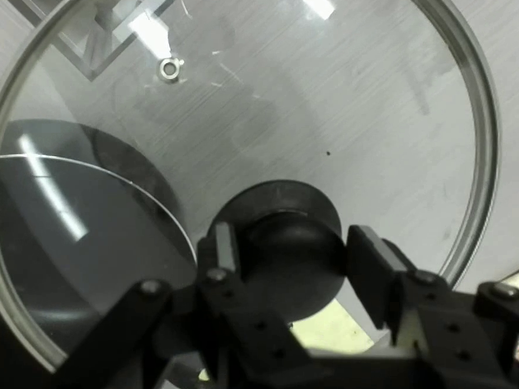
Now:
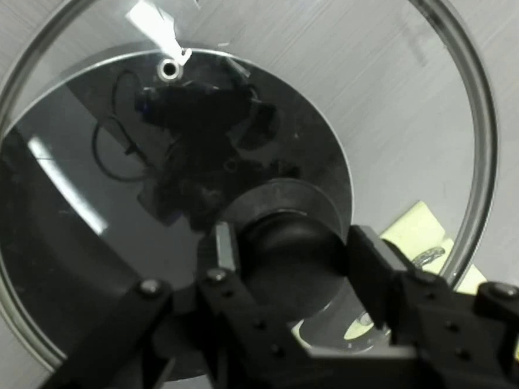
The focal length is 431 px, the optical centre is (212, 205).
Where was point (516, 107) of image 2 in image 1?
[389, 185]
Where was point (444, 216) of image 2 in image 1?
hidden
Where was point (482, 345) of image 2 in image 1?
on the gripper
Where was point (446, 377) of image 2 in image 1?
on the gripper
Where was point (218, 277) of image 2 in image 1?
on the gripper
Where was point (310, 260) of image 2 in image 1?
moved
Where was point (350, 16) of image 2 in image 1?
[236, 99]
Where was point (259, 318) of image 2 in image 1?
on the gripper
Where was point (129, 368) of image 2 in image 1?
on the gripper
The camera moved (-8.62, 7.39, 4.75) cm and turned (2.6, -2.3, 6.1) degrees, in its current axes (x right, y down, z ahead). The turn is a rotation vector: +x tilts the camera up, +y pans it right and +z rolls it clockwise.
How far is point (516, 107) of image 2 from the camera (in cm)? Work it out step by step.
In image 1: (389, 185)
Lens distortion: small
Corrected for the turn = (389, 185) rotated by (-2.6, 2.3, -6.1) degrees = (407, 184)
Disparity in x = 407 - 516 = -109 px
Pixels from centre = 407 - 212 = 195 px
Depth = (focal length * move right - pixels from centre * move ahead) / disparity = (431 * (-8.62) - 195 * 4.75) / (-109) = (-3715.22 - 926.25) / (-109) = -4641.47 / (-109) = 42.6 cm
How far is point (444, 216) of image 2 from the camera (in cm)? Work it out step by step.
In image 1: hidden, so can't triangulate
Depth by eye ~ 45.6 cm
